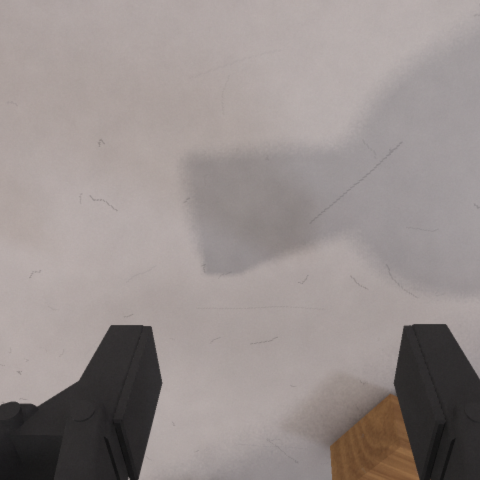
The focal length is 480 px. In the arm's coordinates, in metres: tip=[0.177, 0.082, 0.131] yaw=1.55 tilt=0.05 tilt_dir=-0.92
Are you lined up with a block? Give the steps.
Block: pixel (375, 447)
Where the gripper would land: (280, 276)
Gap right in the image ≈ 0.033 m
Gap up in the image ≈ -0.064 m
Image right, in the arm's axes = (cos(yaw), sin(yaw)) = (cos(1.55), sin(1.55)) = (0.021, 1.000)
Image up, in the arm's axes = (-sin(yaw), cos(yaw)) = (-1.000, 0.021)
Move = gap right * image right + gap up * image up = 0.033 * (0.021, 1.000) + (-0.064) * (-1.000, 0.021) = (0.065, 0.032) m
New position = tip + move = (0.177, 0.082) + (0.065, 0.032) = (0.242, 0.114) m
Length of the move = sqrt(0.065^2 + 0.032^2) = 0.072 m
Lined up (within 0.02 m)? 0.072 >= 0.02, so no
